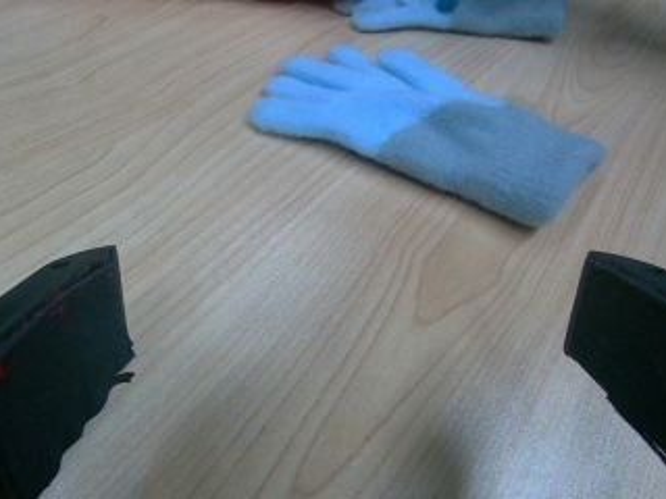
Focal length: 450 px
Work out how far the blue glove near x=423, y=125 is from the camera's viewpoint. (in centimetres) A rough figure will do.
17

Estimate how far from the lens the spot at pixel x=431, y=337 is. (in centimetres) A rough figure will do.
13

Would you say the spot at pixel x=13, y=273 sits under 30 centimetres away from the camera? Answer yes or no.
yes

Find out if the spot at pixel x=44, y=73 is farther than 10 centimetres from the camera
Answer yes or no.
yes

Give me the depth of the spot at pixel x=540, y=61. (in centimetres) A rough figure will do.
25

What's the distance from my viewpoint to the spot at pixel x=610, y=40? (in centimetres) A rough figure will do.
27

